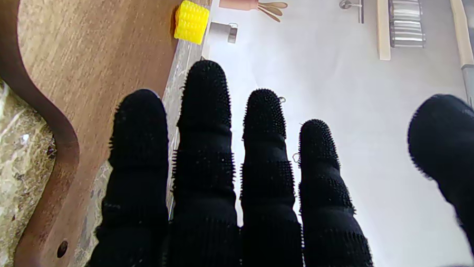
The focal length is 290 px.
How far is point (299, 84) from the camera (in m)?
0.683
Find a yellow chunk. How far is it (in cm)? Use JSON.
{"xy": [191, 14], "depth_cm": 34.6}
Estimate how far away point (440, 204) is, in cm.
60.9
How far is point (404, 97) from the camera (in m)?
0.675
